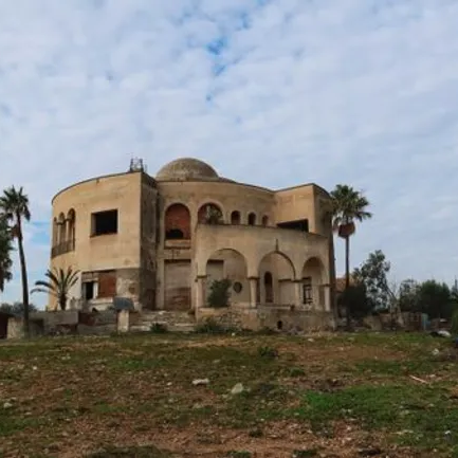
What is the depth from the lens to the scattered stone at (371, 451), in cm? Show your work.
Opposite edges: (356, 453), (382, 450)
Physical size parallel to the image plane ≈ 38.3 cm
Size in pixels = √((382 − 356)² + (453 − 450)²) = 26 px
Focal length ≈ 660 px
Depth = focal length × physical size ÷ size in pixels = 660 × 38.3 ÷ 26 = 972.2 cm
